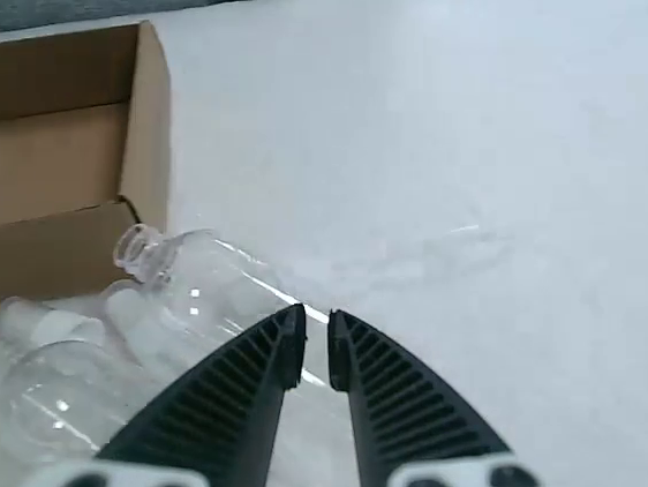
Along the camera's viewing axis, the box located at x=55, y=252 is 21 cm out.
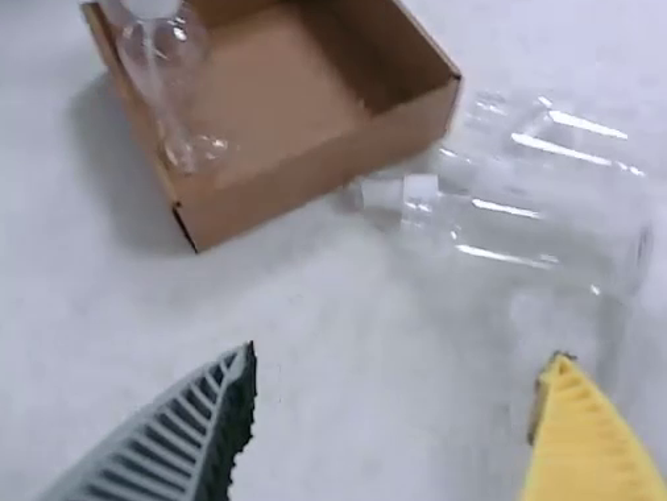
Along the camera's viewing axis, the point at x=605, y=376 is 28 cm out.
